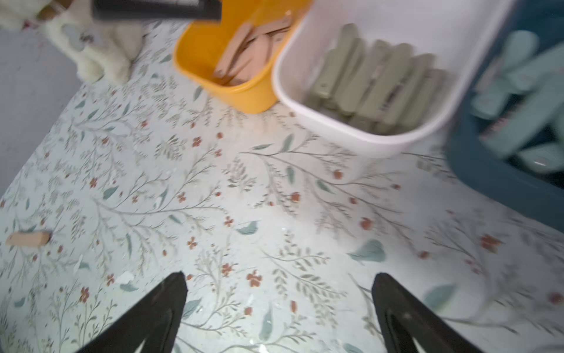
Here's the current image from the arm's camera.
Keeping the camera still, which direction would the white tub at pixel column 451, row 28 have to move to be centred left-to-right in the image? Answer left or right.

left

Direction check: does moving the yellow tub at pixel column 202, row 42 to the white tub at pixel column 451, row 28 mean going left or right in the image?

right

